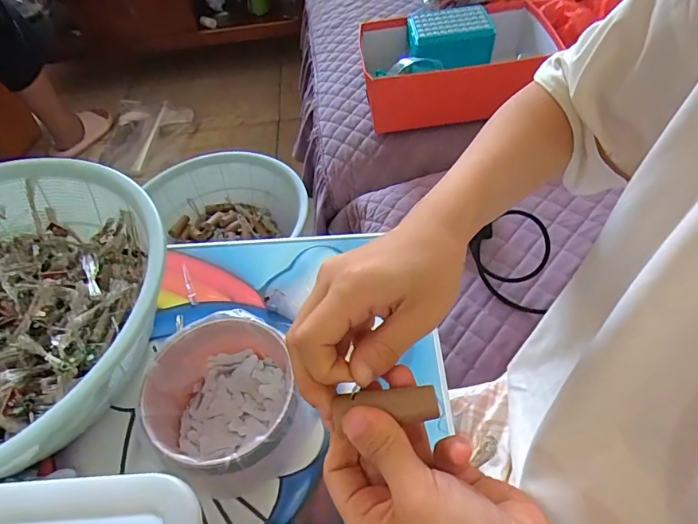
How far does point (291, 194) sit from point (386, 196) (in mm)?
221

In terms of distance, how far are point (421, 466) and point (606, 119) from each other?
0.256 metres

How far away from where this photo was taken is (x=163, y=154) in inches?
54.60

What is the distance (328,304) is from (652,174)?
192 millimetres

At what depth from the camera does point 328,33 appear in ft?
3.241

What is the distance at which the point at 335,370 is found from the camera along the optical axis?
8.54 inches

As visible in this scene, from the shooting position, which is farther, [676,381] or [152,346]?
[152,346]

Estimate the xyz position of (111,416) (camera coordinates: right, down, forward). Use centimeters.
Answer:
(-21.4, 13.9, 41.2)

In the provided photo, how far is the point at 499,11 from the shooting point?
0.774 m

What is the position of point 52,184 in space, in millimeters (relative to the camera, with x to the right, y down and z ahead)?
(-308, -81, 473)

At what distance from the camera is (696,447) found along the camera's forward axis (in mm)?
236

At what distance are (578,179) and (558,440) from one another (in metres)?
0.199

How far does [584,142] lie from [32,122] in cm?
158.0

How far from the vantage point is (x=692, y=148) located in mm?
227

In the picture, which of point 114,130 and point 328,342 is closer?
point 328,342

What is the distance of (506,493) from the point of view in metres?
0.212

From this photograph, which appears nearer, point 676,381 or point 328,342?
point 328,342

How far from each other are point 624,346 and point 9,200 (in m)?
0.543

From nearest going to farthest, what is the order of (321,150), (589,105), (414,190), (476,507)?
(476,507) → (589,105) → (414,190) → (321,150)

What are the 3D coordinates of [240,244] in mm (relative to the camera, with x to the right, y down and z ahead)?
(-127, -21, 531)

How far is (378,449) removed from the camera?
0.201 m

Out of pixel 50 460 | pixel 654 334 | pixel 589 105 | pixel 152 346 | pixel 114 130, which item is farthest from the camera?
pixel 114 130

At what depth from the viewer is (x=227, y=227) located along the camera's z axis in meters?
0.829
